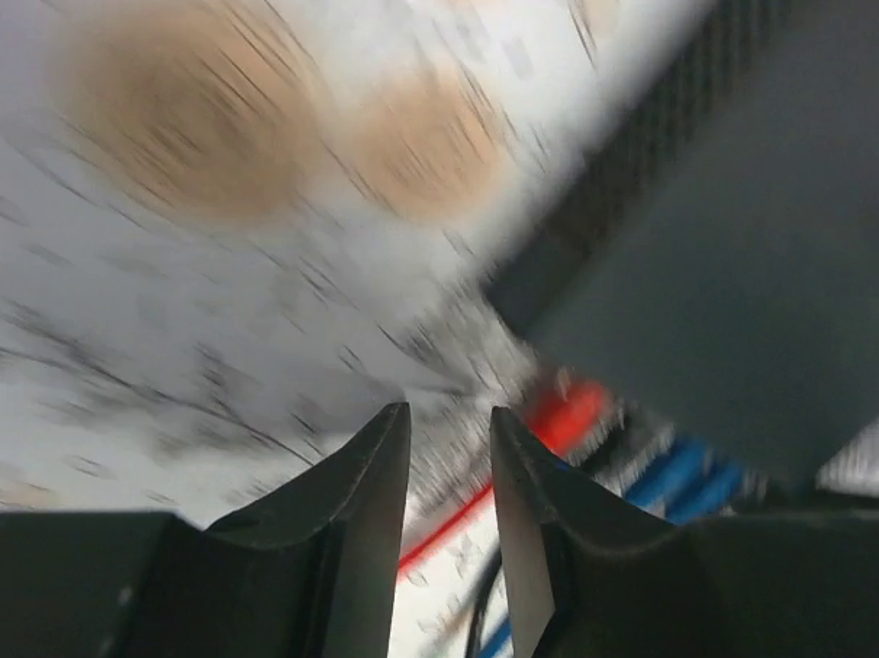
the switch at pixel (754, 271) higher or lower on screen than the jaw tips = higher
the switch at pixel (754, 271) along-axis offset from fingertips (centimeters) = 2
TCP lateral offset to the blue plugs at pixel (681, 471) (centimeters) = 8 right
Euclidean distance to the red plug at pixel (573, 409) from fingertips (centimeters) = 4
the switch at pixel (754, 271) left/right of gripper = right
